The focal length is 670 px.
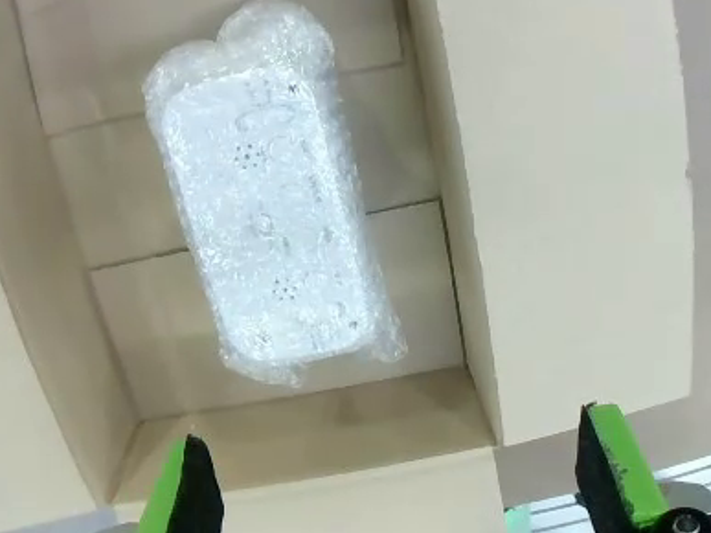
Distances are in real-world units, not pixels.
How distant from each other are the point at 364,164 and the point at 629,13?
0.613 feet

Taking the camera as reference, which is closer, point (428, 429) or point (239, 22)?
point (239, 22)

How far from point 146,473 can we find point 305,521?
0.12 m

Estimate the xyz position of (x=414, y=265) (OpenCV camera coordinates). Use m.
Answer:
(0.039, -0.001, 0.437)

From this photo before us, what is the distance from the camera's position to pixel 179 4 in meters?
0.37

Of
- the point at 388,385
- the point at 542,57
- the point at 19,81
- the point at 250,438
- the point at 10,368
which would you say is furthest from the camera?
the point at 388,385

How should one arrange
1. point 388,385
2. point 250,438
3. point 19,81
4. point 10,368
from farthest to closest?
point 388,385 > point 250,438 > point 19,81 > point 10,368

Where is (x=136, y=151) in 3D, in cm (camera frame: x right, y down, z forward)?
(-14.0, -7.3, 40.4)

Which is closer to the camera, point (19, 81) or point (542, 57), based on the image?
point (542, 57)

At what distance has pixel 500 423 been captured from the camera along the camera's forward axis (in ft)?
1.22

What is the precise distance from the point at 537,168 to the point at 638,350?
126 mm

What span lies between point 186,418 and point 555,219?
301 millimetres

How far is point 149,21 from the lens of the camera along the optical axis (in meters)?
0.38

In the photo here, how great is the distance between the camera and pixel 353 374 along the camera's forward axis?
469 millimetres

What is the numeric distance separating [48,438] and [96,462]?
0.05 metres

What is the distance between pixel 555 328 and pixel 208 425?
0.835 ft

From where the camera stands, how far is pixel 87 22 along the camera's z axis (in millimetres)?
374

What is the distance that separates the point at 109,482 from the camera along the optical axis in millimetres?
399

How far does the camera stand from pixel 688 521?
0.306 ft

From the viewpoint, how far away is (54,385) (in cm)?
36.0

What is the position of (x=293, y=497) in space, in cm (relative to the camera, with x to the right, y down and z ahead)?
(-3.8, 14.0, 38.7)

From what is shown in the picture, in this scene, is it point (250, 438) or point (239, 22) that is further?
point (250, 438)

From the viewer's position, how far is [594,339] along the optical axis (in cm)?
34.9
